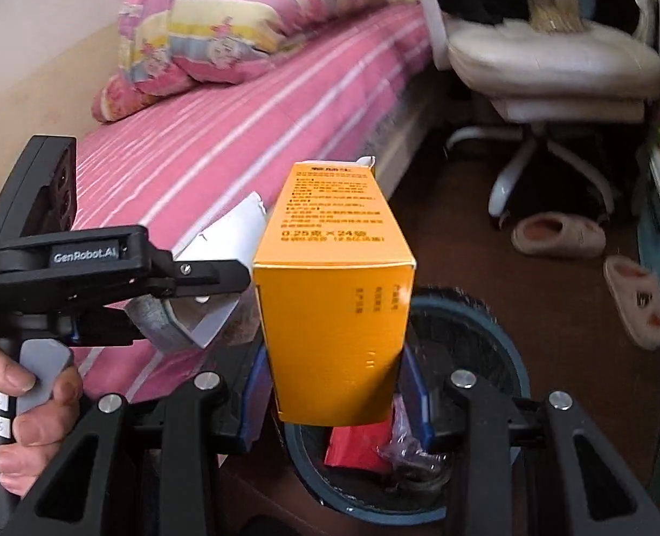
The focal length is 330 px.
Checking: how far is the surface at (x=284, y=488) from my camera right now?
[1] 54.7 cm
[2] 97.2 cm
[1] 54.7 cm
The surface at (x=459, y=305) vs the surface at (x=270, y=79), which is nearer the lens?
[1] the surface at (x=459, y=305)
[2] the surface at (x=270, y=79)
[1] the surface at (x=459, y=305)
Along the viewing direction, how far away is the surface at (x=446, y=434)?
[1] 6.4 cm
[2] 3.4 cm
[1] 6.4 cm
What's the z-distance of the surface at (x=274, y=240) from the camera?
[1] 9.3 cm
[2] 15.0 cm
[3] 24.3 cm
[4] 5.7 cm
[1] 9.3 cm
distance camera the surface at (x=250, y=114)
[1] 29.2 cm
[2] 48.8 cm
[2] 48.8 cm
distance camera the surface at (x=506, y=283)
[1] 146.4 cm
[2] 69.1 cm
[2] 69.1 cm
